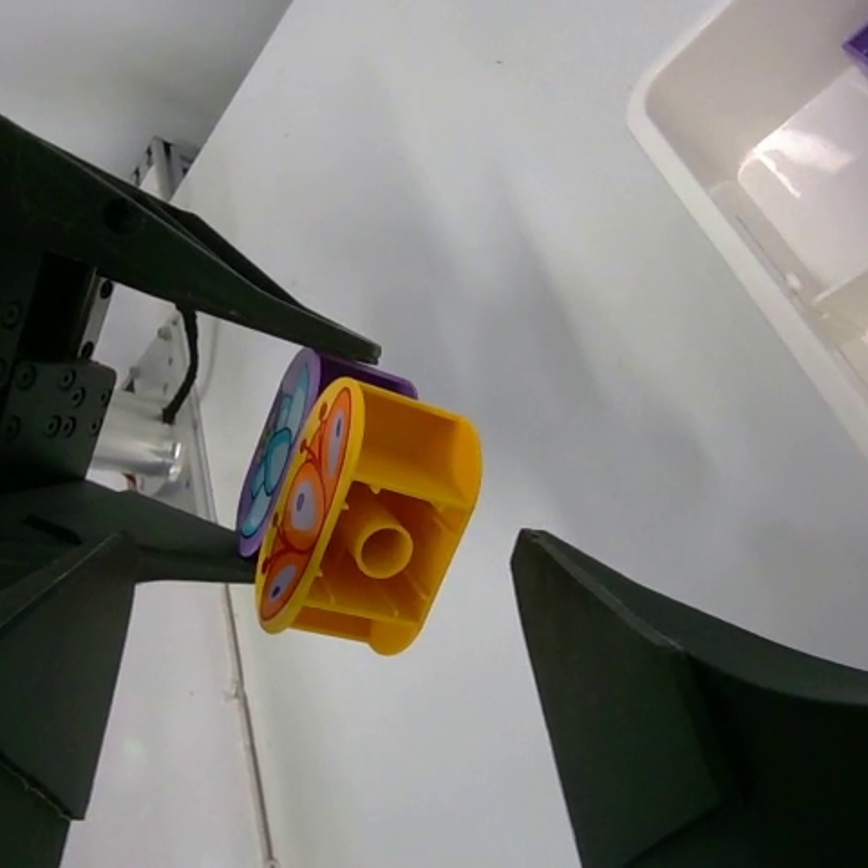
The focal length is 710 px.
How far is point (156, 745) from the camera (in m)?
0.542
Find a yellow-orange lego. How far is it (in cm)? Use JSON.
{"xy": [382, 487], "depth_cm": 15.2}
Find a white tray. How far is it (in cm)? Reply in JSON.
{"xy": [771, 134], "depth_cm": 25.0}
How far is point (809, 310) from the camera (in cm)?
19.7
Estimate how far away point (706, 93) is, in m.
0.234
